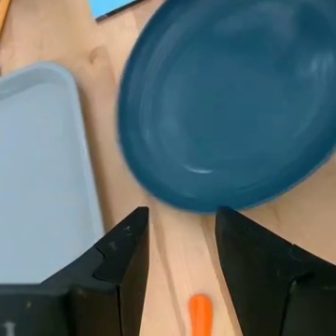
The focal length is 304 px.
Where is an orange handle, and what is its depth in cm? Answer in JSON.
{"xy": [200, 313], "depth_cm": 27.5}
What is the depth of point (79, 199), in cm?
34.5
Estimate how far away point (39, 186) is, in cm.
36.6
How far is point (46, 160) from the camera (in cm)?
37.4
